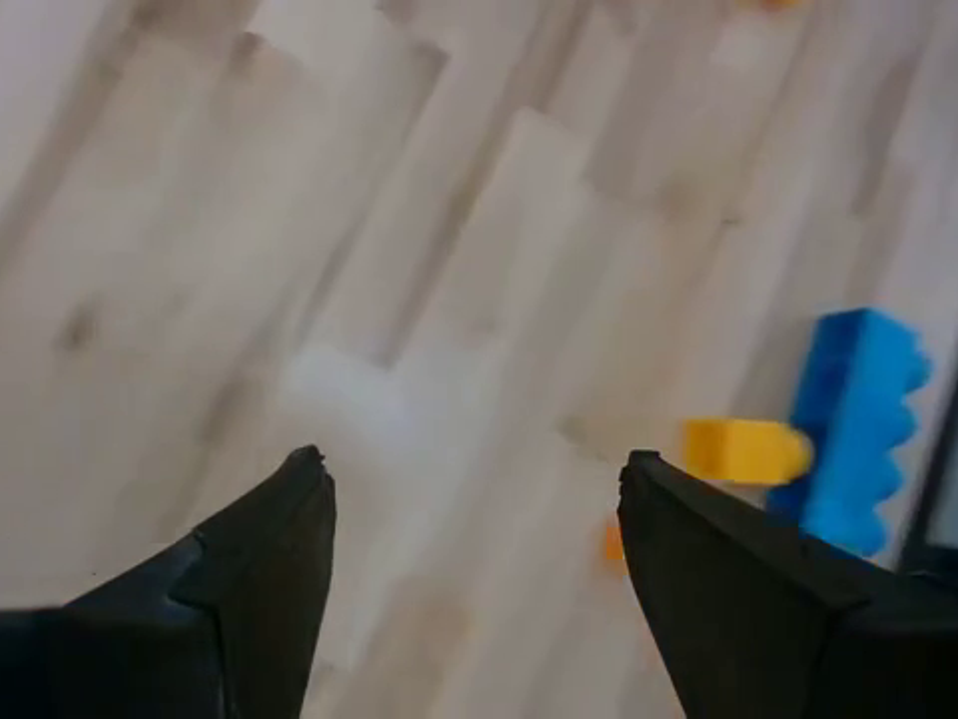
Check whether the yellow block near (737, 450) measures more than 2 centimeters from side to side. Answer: yes
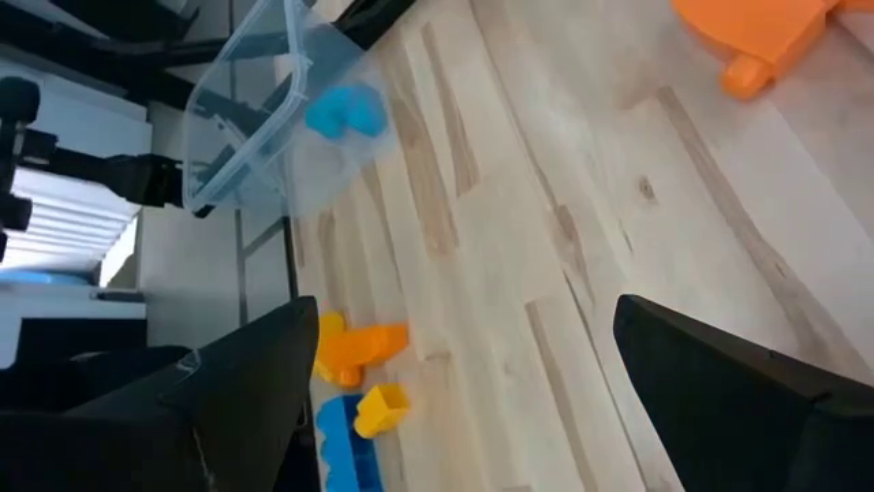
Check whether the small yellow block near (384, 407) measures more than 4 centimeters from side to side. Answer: yes
